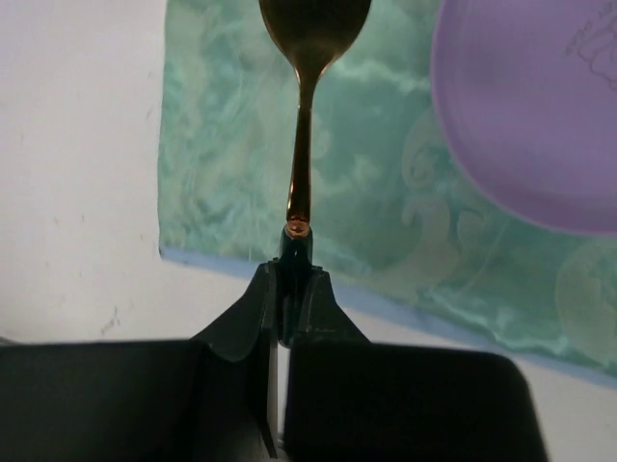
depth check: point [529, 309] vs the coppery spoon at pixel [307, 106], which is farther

Point [529, 309].

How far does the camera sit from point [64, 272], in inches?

Around 13.1 inches.

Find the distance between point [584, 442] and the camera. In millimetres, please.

Around 314 millimetres.

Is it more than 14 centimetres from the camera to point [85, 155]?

Yes.

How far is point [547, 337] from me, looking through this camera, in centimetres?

Around 25.7 centimetres.

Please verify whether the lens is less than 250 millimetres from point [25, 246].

No.

